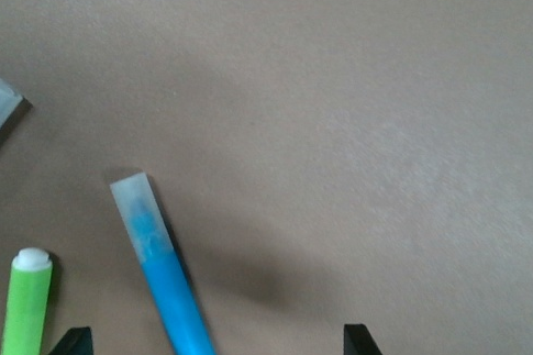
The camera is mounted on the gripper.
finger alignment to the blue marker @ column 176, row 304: left by 1.8 cm, up by 0.7 cm
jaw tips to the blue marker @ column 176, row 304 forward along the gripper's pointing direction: 1.1 cm
